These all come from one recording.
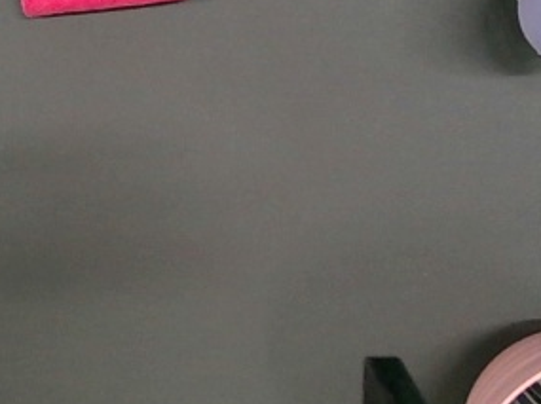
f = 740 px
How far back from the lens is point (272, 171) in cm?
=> 57.0
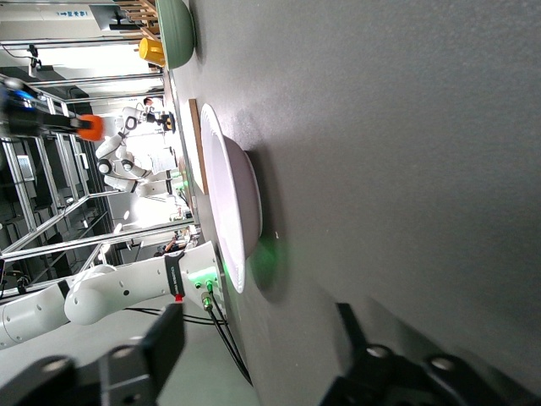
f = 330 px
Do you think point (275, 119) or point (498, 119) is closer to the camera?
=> point (498, 119)
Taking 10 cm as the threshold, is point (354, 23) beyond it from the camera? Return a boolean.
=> true
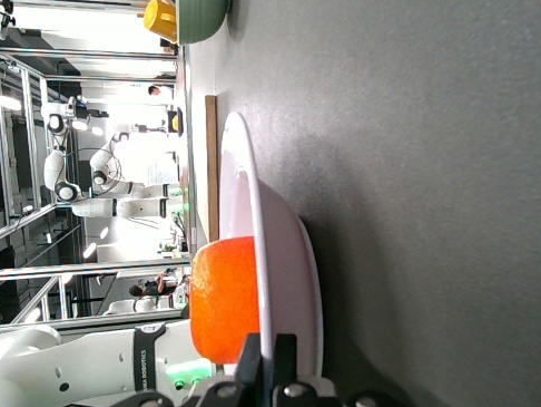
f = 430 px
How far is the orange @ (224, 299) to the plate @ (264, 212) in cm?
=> 5.3
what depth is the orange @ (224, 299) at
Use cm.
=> 20.2
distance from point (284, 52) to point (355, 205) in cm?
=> 13.4
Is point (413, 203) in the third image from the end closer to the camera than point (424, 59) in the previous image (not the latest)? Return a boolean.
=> false
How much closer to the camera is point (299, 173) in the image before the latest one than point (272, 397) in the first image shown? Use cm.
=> 41.1
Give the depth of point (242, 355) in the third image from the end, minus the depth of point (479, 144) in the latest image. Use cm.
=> 52.3
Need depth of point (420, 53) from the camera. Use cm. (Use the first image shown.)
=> 55.1
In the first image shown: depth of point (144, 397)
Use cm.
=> 62.5
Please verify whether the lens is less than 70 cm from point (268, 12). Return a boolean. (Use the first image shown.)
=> true
